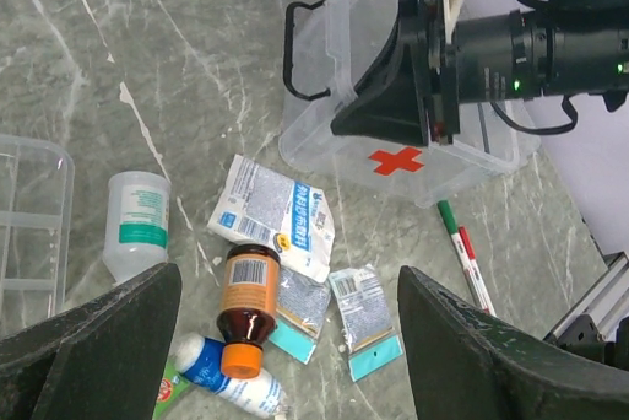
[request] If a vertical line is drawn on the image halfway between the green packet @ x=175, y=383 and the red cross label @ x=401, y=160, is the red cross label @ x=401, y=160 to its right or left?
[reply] right
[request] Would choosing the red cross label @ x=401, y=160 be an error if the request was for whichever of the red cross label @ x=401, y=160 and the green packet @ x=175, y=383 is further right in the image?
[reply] no
